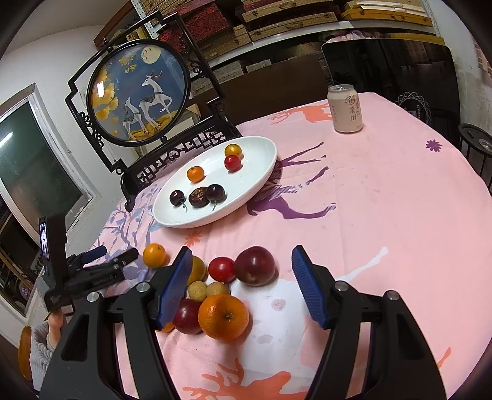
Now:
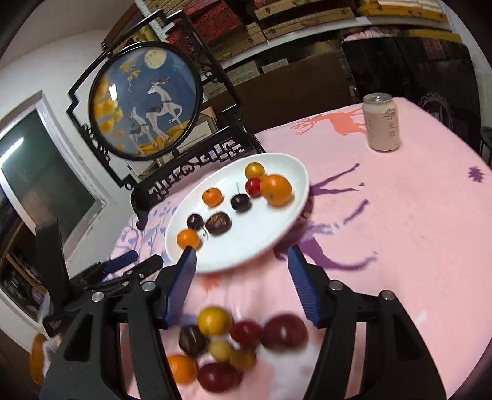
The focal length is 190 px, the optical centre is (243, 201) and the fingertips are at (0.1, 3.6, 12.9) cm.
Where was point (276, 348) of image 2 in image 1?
[250, 281]
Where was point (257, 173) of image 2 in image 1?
[235, 152]
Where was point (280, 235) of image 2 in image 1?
[252, 194]
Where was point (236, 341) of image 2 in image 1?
[213, 279]
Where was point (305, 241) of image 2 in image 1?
[273, 199]
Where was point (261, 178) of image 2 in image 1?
[238, 155]
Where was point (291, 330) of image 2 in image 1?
[260, 256]
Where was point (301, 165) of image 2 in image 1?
[272, 143]
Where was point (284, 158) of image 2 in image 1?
[259, 139]
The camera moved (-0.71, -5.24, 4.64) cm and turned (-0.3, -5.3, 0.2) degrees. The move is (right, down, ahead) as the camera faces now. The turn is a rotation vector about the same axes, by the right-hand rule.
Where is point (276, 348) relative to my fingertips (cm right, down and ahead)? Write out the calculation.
Same point in image 1: (250, 281)
Lens distortion: too large to triangulate
Depth by eye ≈ 12.0 cm
Right of the camera ≈ 2.8 cm
Down from the camera ≈ 12.2 cm
From the fingertips = (right, down, depth) − fingertips = (2.8, 12.2, 12.0) − (0.1, 3.6, 12.9) = (2.7, 8.6, -0.9) cm
Would the fingertips close on that exact spot? no
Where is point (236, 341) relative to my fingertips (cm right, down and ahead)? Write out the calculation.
Same point in image 1: (213, 279)
Lens distortion: too large to triangulate
Depth by eye ≈ 14.5 cm
Right of the camera ≈ -0.7 cm
Down from the camera ≈ 13.4 cm
From the fingertips = (right, down, depth) − fingertips = (-0.7, 13.4, 14.5) − (0.1, 3.6, 12.9) = (-0.8, 9.8, 1.6) cm
Would the fingertips close on that exact spot? no
